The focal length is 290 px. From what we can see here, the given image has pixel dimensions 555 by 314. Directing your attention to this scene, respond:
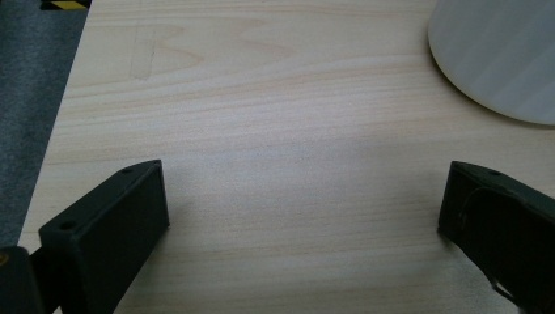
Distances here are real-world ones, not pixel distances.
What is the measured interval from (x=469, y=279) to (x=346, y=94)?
8.0 cm

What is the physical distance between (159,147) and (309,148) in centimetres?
5.9

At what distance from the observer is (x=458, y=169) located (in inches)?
2.94

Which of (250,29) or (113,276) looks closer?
(113,276)

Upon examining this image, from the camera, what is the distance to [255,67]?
13.0cm

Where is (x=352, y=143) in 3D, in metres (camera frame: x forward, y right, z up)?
(0.112, 0.030, 0.006)

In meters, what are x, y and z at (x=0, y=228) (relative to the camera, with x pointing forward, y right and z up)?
(0.774, -0.758, -0.195)

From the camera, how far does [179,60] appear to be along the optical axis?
0.433 feet

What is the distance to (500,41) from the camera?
9.5 cm

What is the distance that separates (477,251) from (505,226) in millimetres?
12

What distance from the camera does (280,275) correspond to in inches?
3.57

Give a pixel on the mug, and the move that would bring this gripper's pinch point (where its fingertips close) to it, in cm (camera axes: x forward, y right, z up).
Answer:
(498, 52), offset (-1.6, 6.7, 4.4)

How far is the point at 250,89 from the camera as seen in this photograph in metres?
0.124

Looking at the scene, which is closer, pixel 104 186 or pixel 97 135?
pixel 104 186

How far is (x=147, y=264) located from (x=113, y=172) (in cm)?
3.9

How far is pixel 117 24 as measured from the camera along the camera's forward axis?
14.3 centimetres

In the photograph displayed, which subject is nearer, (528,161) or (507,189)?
(507,189)

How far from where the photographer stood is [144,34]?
140mm
